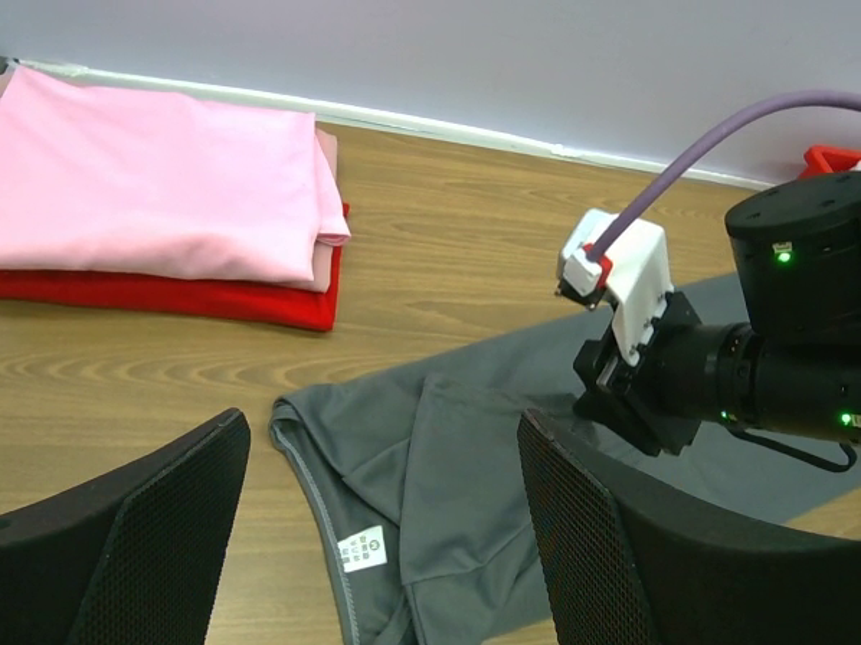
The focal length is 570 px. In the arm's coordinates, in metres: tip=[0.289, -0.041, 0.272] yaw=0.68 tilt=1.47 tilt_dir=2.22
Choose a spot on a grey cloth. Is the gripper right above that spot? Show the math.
Grey cloth: at (405, 449)
Going straight down, the gripper lands at: (300, 601)
Offset right in the picture ~ 0.066 m
Offset up in the picture ~ 0.105 m
Picture right, in the arm's axes = (cos(yaw), sin(yaw)) = (cos(0.68), sin(0.68)) = (0.778, 0.629)
Picture up, in the arm's axes = (-sin(yaw), cos(yaw)) = (-0.629, 0.778)
Move = offset right * picture right + offset up * picture up = 0.066 * (0.778, 0.629) + 0.105 * (-0.629, 0.778) = (-0.015, 0.123) m
New position = tip + move = (0.289, -0.041) + (-0.015, 0.123) = (0.274, 0.082) m
Distance to move = sqrt((-0.015)**2 + 0.123**2) = 0.124 m
Lined up (within 0.02 m)? 0.124 >= 0.02, so no
